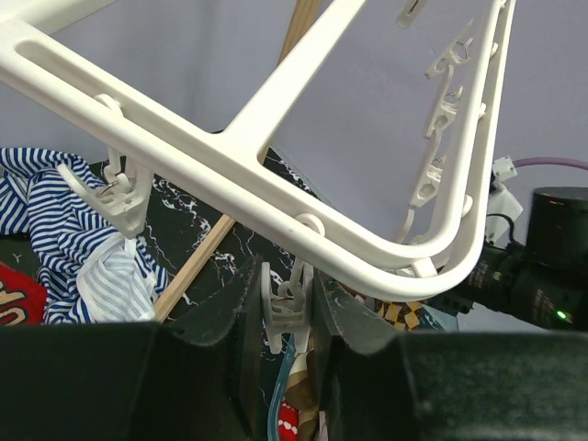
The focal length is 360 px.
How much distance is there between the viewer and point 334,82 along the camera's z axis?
2.265 ft

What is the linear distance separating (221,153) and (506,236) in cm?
36.5

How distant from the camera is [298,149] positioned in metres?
0.827

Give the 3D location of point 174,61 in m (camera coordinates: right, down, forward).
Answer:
(-0.198, -0.266, 0.580)

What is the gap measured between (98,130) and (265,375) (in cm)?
45.5

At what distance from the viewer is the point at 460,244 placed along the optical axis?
13.5cm

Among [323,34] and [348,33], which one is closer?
[323,34]

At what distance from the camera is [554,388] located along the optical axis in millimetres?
31

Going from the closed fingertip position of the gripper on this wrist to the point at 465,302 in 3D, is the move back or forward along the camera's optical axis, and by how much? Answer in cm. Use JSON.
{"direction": "forward", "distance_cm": 22.1}

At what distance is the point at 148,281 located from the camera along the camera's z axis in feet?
1.400

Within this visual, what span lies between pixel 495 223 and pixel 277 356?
13.12 inches

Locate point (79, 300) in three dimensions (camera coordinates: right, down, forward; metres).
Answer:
(-0.240, 0.086, 0.394)

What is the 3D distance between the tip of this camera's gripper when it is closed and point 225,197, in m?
0.053

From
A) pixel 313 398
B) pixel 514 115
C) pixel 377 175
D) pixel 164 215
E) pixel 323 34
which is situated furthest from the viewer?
pixel 377 175

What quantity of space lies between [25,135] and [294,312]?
561mm

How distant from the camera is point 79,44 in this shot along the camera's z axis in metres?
0.468

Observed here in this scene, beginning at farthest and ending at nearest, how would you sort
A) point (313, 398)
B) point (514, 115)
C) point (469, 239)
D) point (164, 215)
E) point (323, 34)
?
point (164, 215) → point (514, 115) → point (313, 398) → point (323, 34) → point (469, 239)

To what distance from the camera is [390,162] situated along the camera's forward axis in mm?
675

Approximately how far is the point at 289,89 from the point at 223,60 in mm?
581

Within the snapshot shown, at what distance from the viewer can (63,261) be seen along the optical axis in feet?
1.469

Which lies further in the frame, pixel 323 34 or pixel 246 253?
pixel 246 253

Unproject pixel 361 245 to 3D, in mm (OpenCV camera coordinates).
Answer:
(22, 7, 120)

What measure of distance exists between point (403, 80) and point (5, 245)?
2.129 ft

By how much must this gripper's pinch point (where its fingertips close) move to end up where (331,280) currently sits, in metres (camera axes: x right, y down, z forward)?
(0.013, -0.001, -0.033)

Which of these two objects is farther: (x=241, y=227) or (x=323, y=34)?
(x=241, y=227)

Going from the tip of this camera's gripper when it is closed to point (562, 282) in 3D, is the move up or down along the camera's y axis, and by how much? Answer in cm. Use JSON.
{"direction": "down", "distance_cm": 2.8}

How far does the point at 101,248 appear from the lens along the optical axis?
438 mm
